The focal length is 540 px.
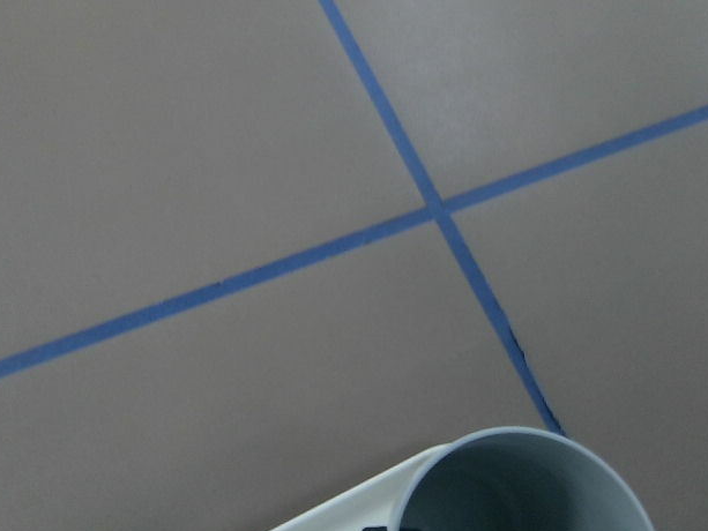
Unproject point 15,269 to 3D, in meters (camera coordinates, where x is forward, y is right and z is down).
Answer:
(0.297, -0.188, 0.002)

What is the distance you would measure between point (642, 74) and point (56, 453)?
0.420m

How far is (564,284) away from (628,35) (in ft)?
0.677

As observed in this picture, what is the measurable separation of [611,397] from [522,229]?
0.103 metres

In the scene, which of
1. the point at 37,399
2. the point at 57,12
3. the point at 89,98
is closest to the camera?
the point at 37,399

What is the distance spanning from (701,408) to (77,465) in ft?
1.022

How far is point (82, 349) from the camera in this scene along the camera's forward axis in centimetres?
27.9

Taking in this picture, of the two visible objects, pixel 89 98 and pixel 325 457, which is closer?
pixel 325 457

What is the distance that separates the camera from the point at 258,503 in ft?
0.822

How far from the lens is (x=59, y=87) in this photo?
0.351m

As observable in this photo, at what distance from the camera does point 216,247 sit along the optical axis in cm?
30.5

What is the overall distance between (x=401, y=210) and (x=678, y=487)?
200 mm

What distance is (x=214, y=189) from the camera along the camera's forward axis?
12.64 inches

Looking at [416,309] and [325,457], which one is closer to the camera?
[325,457]

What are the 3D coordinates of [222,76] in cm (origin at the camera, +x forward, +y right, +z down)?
(35.7, -8.7, -12.5)

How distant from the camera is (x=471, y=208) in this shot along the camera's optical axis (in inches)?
12.57

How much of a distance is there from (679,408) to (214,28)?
1.212 ft

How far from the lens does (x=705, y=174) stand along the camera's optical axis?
1.090 feet

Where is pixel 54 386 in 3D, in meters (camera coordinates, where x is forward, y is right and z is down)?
(0.271, -0.152, 0.061)

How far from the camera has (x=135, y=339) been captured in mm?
282

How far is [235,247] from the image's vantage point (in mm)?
305

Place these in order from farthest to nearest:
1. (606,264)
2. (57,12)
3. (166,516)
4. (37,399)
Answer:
(57,12), (606,264), (37,399), (166,516)
